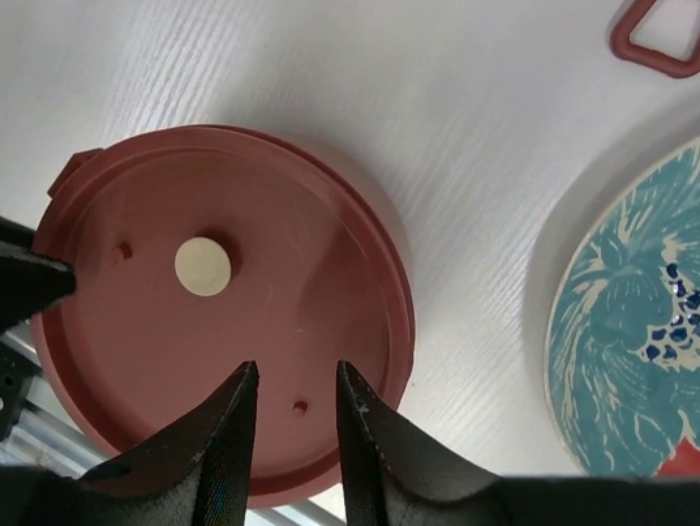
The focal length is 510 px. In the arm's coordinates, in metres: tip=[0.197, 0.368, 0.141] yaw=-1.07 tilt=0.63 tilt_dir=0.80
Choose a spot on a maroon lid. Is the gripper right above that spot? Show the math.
Maroon lid: pixel (133, 349)
Spot straight below the gripper: (315, 329)
Gap right in the picture ~ -0.073 m
Gap up in the picture ~ -0.014 m
Picture right, in the arm's axes = (cos(yaw), sin(yaw)) = (cos(-1.07), sin(-1.07)) = (0.480, -0.877)
Picture up, in the arm's axes = (-sin(yaw), cos(yaw)) = (0.877, 0.480)
Move = gap right * picture right + gap up * picture up = -0.073 * (0.480, -0.877) + (-0.014) * (0.877, 0.480) = (-0.047, 0.057) m
Target = tip + move = (0.197, 0.368) + (-0.047, 0.057) = (0.150, 0.425) m
Length of the move = sqrt((-0.047)**2 + 0.057**2) = 0.074 m
Lined up (within 0.02 m)? 0.074 >= 0.02, so no
